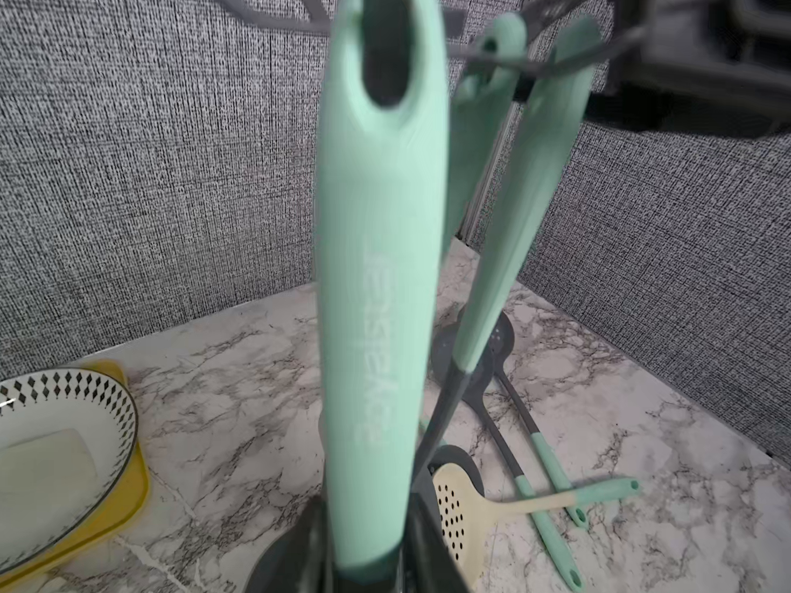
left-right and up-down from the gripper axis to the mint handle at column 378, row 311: 0.1 inches to the right, 2.5 inches up
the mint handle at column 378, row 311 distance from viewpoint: 2.0 inches
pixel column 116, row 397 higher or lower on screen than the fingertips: higher
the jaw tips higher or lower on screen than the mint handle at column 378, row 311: lower
